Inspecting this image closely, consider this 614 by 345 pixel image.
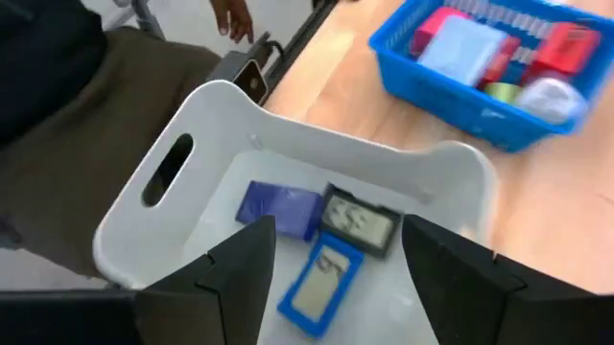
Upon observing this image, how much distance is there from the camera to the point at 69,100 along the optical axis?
0.52 m

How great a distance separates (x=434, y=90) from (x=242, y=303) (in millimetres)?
219

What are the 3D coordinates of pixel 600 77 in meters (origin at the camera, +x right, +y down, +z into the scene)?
(0.191, -0.063, 0.202)

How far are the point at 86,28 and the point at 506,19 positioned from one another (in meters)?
0.63

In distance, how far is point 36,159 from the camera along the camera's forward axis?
1.620 feet

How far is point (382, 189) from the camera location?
0.796 ft

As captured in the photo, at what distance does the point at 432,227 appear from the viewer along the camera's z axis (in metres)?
0.09

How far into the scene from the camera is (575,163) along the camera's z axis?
0.23 m

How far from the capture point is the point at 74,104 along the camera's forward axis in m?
0.52

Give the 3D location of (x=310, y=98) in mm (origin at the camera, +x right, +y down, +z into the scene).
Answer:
(1, -71, 296)

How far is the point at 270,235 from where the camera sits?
0.300 feet

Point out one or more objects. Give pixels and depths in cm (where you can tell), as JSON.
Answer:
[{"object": "light blue rectangle", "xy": [460, 48], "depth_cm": 22.8}, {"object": "dark blue rectangle", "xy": [279, 210]}, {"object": "pale bin", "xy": [193, 126], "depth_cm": 21.5}, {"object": "grey display", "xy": [360, 222], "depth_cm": 22.4}]

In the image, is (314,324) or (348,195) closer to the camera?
(314,324)

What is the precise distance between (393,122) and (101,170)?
0.47m

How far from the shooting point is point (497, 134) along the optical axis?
9.11 inches

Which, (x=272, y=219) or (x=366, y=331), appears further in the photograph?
(x=366, y=331)

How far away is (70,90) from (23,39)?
0.286 ft

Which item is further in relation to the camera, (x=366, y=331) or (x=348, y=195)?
(x=348, y=195)
